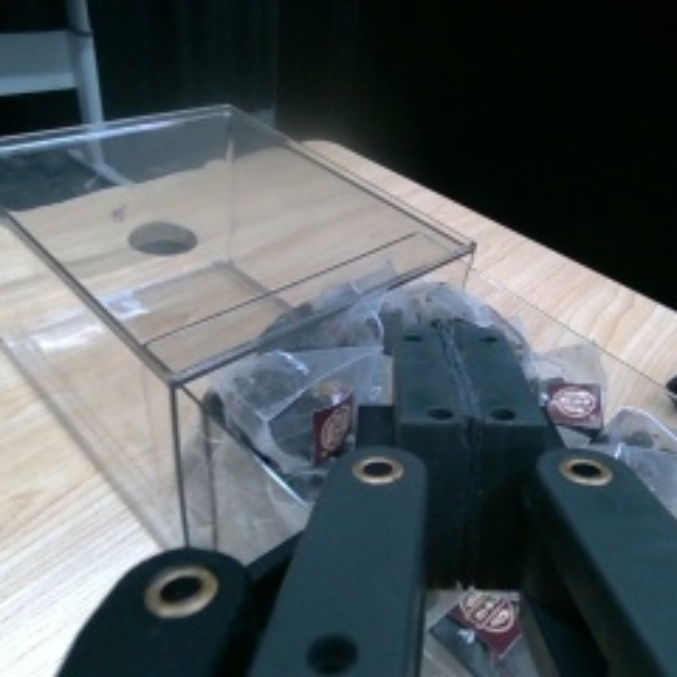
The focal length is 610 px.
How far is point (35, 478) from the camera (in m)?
0.275
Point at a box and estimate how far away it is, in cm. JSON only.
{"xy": [165, 227], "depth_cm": 37.4}
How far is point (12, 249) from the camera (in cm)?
24.9
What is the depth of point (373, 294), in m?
0.237
